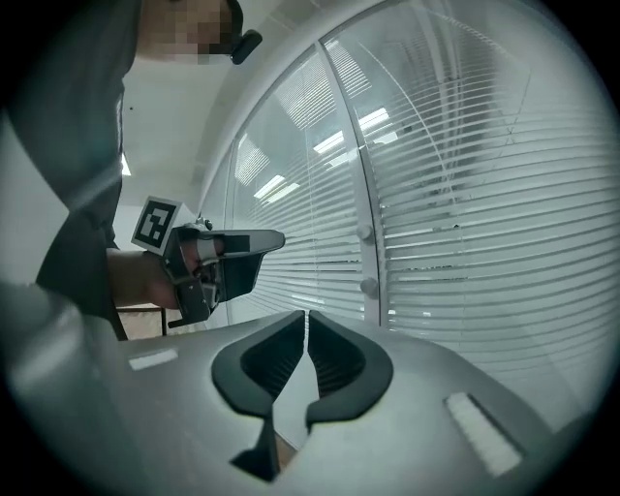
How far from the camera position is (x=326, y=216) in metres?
0.312

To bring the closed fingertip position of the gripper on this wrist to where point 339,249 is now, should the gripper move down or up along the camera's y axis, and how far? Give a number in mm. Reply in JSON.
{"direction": "up", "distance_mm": 44}

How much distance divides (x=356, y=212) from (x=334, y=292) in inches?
6.53

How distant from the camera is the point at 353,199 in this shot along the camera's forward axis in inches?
10.52

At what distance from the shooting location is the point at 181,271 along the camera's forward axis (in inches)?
5.04

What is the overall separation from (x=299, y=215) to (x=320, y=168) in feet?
0.420

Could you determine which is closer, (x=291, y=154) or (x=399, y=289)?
(x=399, y=289)

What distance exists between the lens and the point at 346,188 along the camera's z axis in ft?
0.913

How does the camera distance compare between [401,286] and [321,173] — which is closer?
[401,286]

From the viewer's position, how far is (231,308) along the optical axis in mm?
732

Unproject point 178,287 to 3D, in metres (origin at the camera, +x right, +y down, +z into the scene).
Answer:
(-0.156, 0.050, 0.135)

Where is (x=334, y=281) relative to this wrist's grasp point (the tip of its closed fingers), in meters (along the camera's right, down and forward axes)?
(0.058, 0.023, 0.188)

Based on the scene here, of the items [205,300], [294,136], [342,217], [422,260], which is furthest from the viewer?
[294,136]

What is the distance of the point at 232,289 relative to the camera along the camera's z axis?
187 millimetres

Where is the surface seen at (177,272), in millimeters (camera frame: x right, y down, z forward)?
(-147, 31, 127)

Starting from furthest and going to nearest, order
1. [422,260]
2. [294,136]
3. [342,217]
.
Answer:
1. [294,136]
2. [342,217]
3. [422,260]

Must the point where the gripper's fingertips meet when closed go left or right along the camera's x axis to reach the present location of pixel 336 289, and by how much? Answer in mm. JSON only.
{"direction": "right", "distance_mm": 61}

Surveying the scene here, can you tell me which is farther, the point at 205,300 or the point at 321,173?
the point at 321,173

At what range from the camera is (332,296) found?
0.970 feet

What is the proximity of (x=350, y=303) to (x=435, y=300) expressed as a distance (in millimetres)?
149

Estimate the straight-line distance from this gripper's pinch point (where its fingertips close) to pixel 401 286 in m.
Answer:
0.181

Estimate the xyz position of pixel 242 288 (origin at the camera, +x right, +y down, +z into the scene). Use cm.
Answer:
(-9.6, 6.2, 19.3)

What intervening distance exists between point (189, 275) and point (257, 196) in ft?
1.563

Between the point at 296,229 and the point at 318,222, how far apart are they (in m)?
0.072

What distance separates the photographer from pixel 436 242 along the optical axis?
171 millimetres

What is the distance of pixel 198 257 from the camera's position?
0.441 ft

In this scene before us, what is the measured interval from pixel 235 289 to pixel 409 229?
27.2cm
